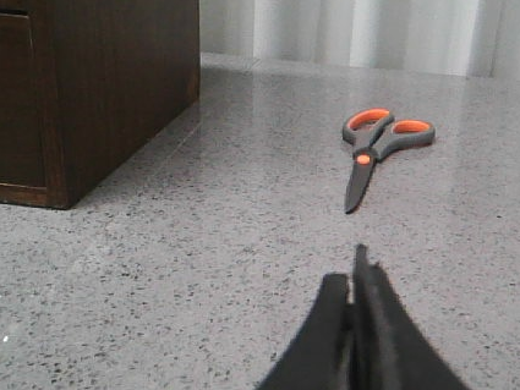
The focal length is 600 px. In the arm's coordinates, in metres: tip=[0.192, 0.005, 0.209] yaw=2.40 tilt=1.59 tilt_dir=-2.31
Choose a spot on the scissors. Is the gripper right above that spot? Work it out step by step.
Scissors: at (375, 152)
Going straight down, the gripper lands: below the picture
Gap right in the picture ≈ 0.019 m
Gap up in the picture ≈ 0.345 m
Picture right, in the arm's axes = (cos(yaw), sin(yaw)) = (cos(2.40), sin(2.40)) = (-0.737, 0.675)
Picture up, in the arm's axes = (-sin(yaw), cos(yaw)) = (-0.675, -0.737)
Move = gap right × picture right + gap up × picture up = 0.019 × (-0.737, 0.675) + 0.345 × (-0.675, -0.737) = (-0.247, -0.241) m
New position = tip + move = (0.192, 0.005) + (-0.247, -0.241) = (-0.055, -0.236) m
Distance to move = √((-0.247)² + (-0.241)²) = 0.345 m
Lined up (within 0.02 m)? 0.345 ≥ 0.02, so no
